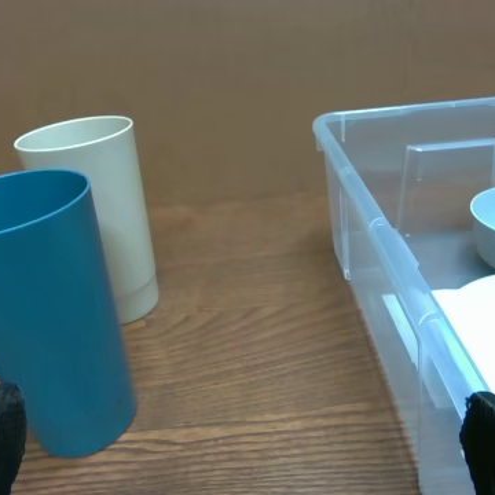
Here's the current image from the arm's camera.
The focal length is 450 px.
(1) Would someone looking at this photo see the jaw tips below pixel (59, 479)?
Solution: no
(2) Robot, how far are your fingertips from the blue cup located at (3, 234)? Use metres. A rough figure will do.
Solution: 0.16
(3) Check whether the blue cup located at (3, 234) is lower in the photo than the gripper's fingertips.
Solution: no
